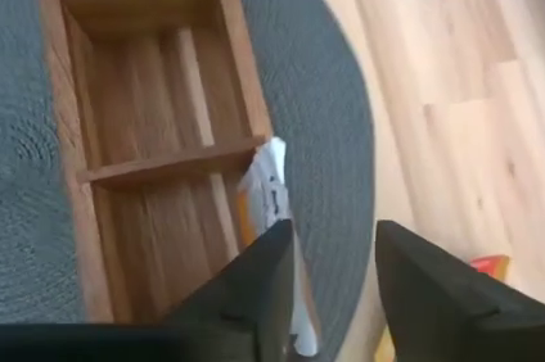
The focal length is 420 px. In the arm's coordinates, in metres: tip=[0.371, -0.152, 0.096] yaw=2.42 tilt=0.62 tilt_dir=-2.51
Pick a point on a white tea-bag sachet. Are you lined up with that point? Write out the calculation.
White tea-bag sachet: pixel (269, 206)
Going straight down, the gripper lands at: (289, 253)
Offset right in the picture ≈ -0.017 m
Offset up in the picture ≈ 0.010 m
Picture right, in the arm's axes = (cos(yaw), sin(yaw)) = (cos(2.42), sin(2.42)) = (-0.751, 0.661)
Picture up, in the arm's axes = (-sin(yaw), cos(yaw)) = (-0.661, -0.751)
Move = offset right * picture right + offset up * picture up = -0.017 * (-0.751, 0.661) + 0.010 * (-0.661, -0.751) = (0.006, -0.019) m
Target = tip + move = (0.371, -0.152) + (0.006, -0.019) = (0.377, -0.171) m
Distance to move = sqrt(0.006^2 + (-0.019)^2) = 0.01992 m
Lined up (within 0.02 m)? 0.01992 < 0.02, so yes
